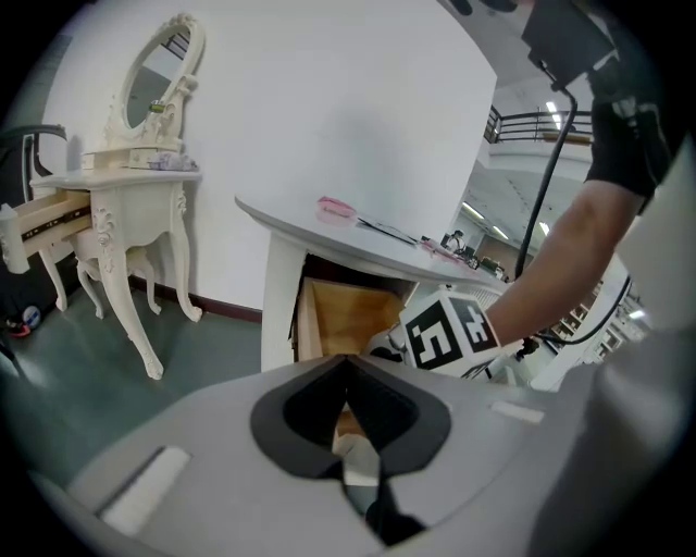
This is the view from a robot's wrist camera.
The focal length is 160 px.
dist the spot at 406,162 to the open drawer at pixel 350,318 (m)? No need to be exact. 0.71m
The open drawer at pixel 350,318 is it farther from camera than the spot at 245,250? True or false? False
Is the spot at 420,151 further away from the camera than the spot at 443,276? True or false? True
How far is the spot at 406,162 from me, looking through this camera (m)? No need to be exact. 0.63m
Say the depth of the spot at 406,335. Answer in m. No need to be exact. 0.16m
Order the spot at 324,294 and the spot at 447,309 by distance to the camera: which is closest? The spot at 447,309
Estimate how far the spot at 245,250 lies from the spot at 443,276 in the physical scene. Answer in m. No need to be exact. 0.79m
